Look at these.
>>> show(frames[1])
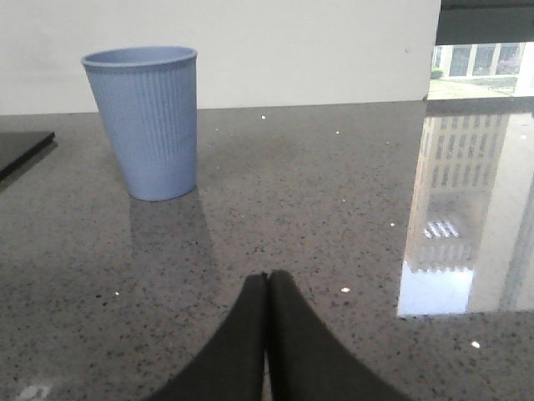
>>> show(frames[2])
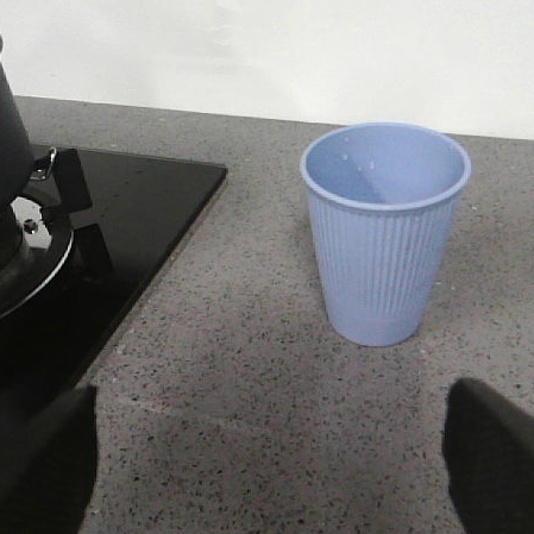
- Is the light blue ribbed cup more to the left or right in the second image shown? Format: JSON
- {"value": "right"}
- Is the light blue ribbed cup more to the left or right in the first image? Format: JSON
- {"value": "left"}
